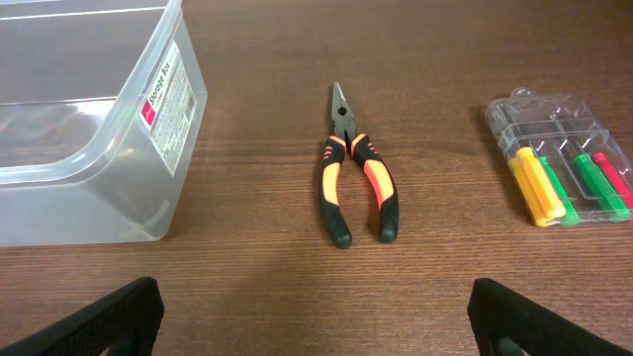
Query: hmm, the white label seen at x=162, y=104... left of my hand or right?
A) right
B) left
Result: B)
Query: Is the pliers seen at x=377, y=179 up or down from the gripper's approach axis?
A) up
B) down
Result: B)
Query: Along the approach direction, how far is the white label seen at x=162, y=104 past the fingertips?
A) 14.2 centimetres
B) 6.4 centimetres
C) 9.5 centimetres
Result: A)
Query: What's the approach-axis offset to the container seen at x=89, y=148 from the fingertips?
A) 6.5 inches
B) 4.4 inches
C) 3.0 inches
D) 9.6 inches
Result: C)
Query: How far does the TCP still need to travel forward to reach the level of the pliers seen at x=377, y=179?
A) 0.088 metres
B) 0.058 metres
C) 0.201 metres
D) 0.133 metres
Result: D)
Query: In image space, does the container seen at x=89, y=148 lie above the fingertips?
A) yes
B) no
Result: A)
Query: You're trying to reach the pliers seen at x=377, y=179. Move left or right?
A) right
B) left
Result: A)
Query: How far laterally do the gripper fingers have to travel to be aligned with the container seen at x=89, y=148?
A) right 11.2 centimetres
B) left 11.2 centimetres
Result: B)
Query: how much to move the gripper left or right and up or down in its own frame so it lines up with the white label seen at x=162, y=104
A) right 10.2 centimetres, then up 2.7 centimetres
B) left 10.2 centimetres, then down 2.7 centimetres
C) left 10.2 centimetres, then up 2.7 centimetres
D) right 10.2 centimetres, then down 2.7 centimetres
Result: C)
